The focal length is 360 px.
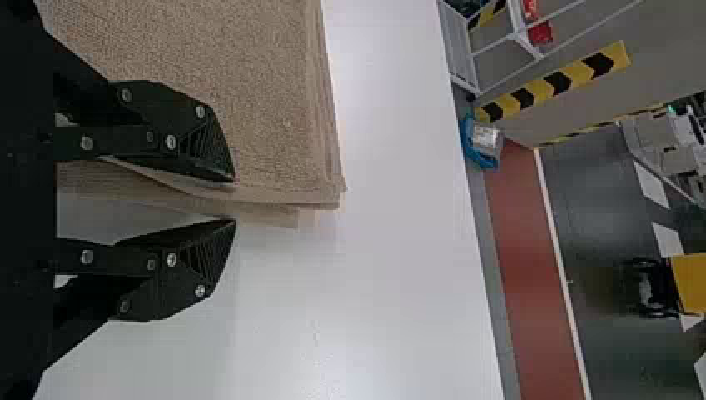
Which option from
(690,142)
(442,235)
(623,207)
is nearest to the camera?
(442,235)

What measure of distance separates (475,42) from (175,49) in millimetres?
2378

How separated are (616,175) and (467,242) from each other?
16.939 feet

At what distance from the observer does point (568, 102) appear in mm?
2059

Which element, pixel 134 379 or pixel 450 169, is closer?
pixel 134 379

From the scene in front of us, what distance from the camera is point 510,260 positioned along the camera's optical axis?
2.104 metres

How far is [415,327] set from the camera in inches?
12.09

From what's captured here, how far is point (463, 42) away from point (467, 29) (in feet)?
0.531

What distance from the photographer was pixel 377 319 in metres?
0.283

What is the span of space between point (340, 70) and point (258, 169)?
0.459 feet

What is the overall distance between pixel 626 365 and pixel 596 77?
259.1cm

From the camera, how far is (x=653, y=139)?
17.521 ft

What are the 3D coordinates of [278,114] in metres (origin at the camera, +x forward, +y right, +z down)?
(0.265, -0.058, -0.062)

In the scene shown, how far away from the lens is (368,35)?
373 millimetres

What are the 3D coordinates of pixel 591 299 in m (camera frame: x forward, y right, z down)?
(2.859, 1.863, 0.803)

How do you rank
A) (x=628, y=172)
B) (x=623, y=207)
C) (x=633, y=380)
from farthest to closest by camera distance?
(x=628, y=172) > (x=623, y=207) > (x=633, y=380)

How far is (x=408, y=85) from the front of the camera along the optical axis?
39.4cm

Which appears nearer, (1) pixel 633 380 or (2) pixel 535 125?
(2) pixel 535 125

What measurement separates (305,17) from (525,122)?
7.523 feet

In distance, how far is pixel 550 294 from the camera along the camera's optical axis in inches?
93.18

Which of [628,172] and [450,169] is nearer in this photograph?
[450,169]

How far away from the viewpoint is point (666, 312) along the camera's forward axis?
11.848 ft

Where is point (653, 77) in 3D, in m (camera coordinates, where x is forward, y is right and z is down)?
(1.852, 1.525, -0.625)
